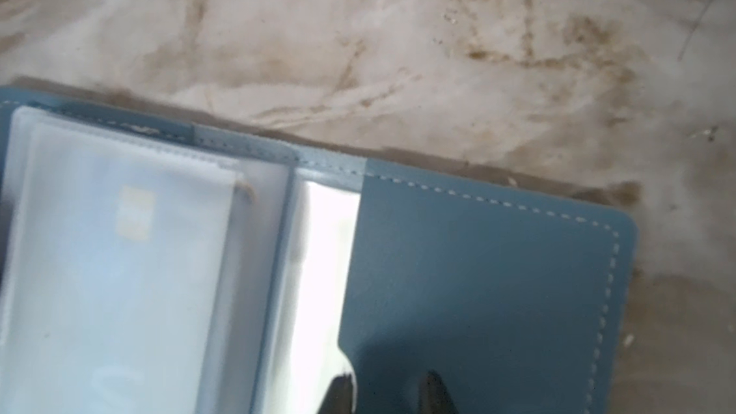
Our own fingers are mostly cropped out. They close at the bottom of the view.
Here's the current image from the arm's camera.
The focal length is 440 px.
**How much does the wrist need to advance for the fingertips to be even with the pale blue credit card at (x=135, y=215)?**
0.022m.

**Which way should you move, and how far in each direction, so you point directly at the pale blue credit card at (x=135, y=215)?**
Left 0.060m, up 0.029m.

